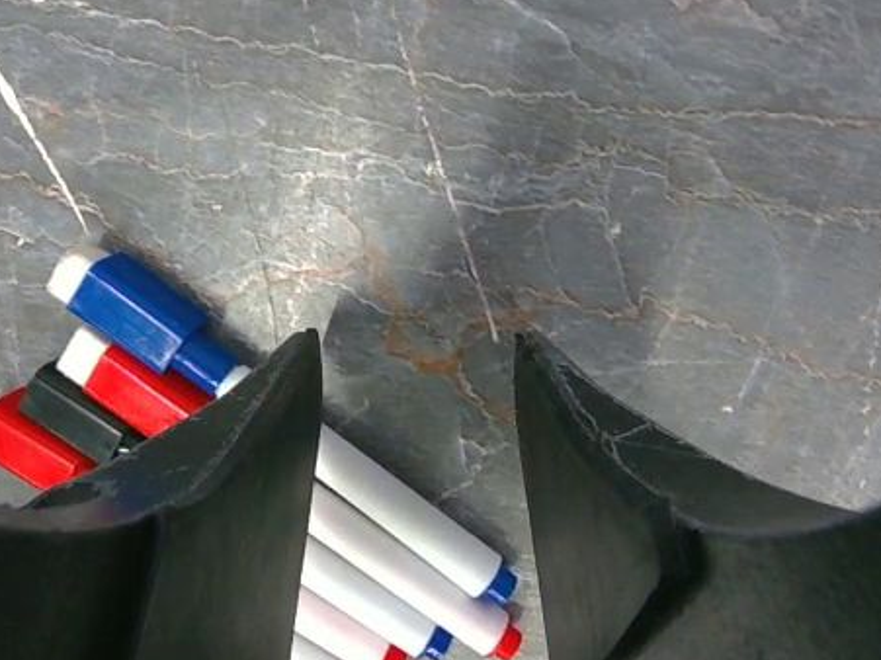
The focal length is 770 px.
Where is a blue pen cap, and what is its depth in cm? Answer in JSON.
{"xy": [120, 299], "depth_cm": 15.3}
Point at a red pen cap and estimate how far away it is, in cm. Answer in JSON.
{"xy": [6, 436], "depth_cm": 15.9}
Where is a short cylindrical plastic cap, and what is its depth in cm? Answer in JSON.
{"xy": [510, 641], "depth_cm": 16.3}
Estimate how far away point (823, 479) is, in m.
0.148
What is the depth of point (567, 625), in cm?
9.2
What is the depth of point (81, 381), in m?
0.159
